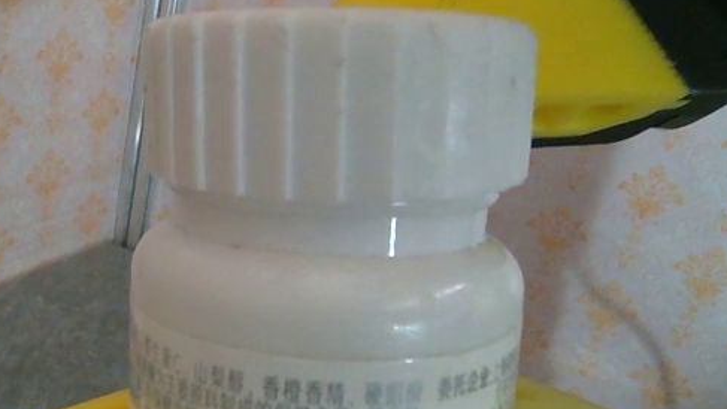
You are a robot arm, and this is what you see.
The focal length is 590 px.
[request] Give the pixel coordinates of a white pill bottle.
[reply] 330,348
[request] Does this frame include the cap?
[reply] yes
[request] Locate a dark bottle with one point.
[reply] I can't answer that: there isn't a dark bottle in the photo.
